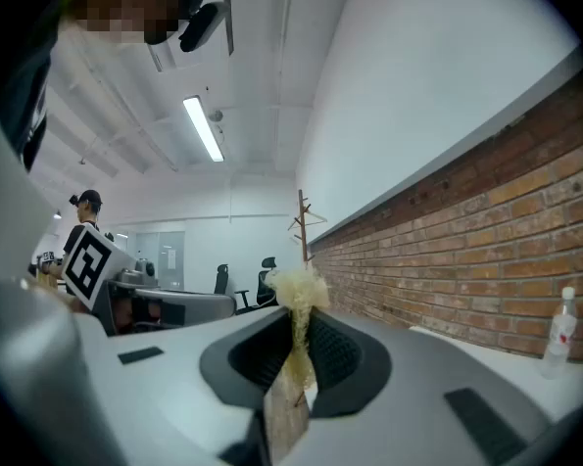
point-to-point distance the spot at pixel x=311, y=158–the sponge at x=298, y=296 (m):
2.1
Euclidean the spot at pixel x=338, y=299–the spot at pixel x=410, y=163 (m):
1.5
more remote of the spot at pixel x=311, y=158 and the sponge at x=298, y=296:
spot at pixel x=311, y=158
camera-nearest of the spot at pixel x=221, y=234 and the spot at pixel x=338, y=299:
spot at pixel x=338, y=299
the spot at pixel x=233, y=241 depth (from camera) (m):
2.9
